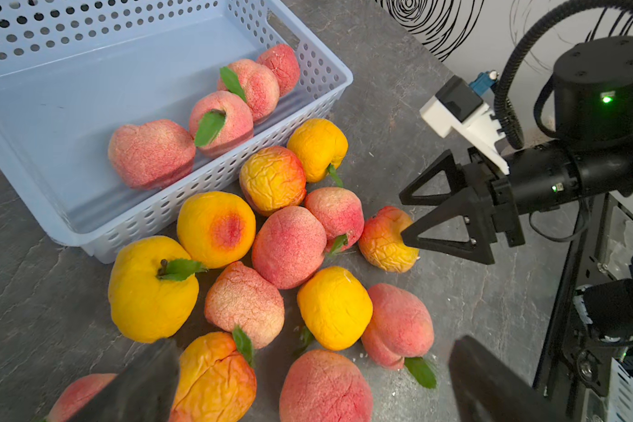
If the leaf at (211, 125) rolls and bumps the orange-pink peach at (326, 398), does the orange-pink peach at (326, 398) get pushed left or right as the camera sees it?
Right.
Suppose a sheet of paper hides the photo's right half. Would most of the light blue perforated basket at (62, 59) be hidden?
No.
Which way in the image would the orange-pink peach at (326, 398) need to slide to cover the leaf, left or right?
Left.
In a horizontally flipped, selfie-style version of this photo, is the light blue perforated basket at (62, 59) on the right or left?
Right.
